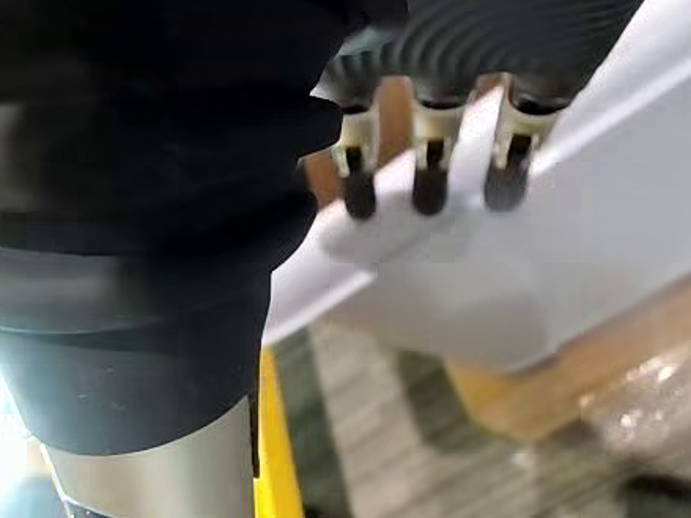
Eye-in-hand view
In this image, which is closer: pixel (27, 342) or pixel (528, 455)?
pixel (27, 342)
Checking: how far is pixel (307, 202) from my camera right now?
0.076 meters
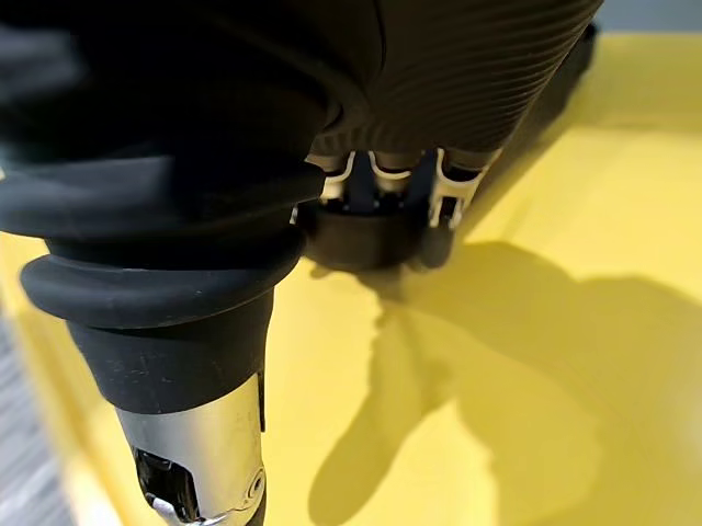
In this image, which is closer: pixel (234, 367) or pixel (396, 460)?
pixel (234, 367)
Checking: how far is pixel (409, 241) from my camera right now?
0.163 meters
